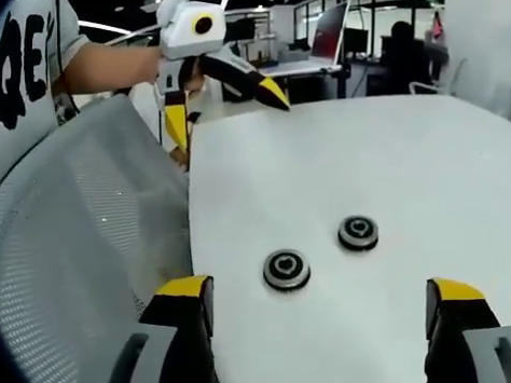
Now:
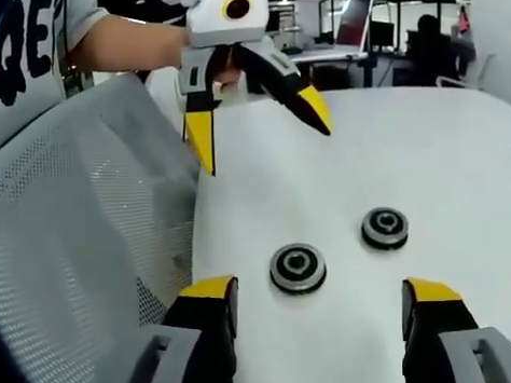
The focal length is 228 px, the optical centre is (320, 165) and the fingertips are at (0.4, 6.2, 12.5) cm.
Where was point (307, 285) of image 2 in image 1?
[295, 283]
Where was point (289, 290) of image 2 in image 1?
[280, 288]
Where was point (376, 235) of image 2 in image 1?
[351, 239]
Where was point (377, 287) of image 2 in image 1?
[354, 285]
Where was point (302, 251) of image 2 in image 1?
[289, 256]
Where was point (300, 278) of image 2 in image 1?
[289, 278]
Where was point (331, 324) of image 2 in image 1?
[317, 315]
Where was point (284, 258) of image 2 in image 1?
[274, 261]
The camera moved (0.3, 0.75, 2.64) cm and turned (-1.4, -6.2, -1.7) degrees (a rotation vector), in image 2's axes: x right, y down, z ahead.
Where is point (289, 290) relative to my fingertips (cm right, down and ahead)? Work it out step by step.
Same point in image 1: (280, 288)
Lens distortion: too large to triangulate
Estimated depth ~ 15.1 cm
Right of the camera ~ -2.3 cm
Down from the camera ~ 9.4 cm
Offset = (right, down, depth) - fingertips = (-2.3, 9.4, 15.1) - (0.4, 6.2, 12.5) = (-2.7, 3.2, 2.6) cm
If I closed now, would that point be between the fingertips? no
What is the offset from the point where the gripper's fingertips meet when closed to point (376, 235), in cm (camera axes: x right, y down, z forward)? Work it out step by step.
Same point in image 1: (351, 239)
Lens distortion: small
With the camera's turn undone = (351, 239) rotated by (1.4, 6.2, 1.7) degrees = (374, 236)
Parallax in x = 374 - 376 = -2 px, too small to triangulate
Estimated depth ~ 18.4 cm
Right of the camera ~ 4.8 cm
Down from the camera ~ 6.0 cm
Offset = (right, down, depth) - fingertips = (4.8, 6.0, 18.4) - (0.4, 6.2, 12.5) = (4.4, -0.2, 5.9) cm
If I closed now, would that point be between the fingertips? no
